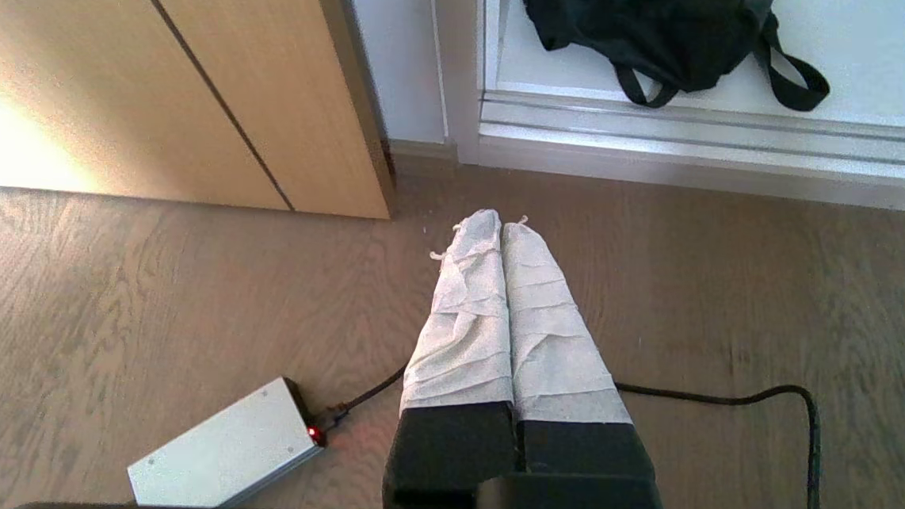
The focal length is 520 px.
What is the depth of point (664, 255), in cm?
77.1
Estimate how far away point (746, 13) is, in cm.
76.5
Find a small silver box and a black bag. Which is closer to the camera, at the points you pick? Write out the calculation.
Small silver box: at (246, 446), depth ≈ 63.4 cm
Black bag: at (673, 18), depth ≈ 76.6 cm
Depths: 63.4 < 76.6
Closer to the camera: small silver box
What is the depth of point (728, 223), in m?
0.787
